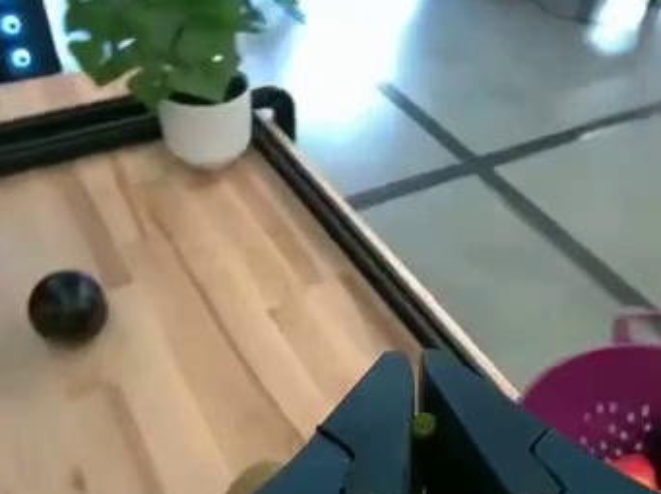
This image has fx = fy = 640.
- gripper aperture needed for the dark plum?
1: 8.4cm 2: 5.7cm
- 2: 5.7cm
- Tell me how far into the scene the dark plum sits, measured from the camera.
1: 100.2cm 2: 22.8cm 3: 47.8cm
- 3: 47.8cm
